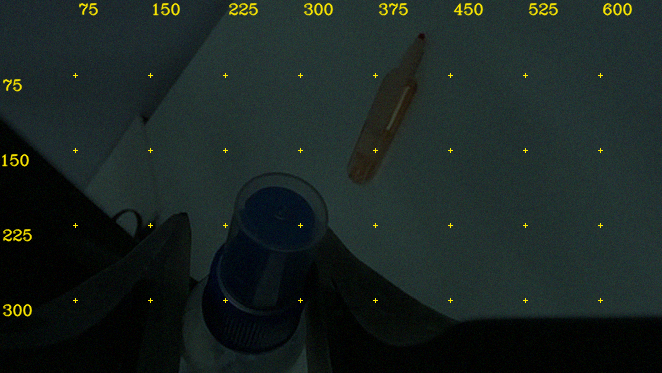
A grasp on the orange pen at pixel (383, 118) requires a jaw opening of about 1 inch.
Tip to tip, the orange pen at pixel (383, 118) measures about 5 inches.
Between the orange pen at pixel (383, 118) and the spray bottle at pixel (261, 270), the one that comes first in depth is the spray bottle.
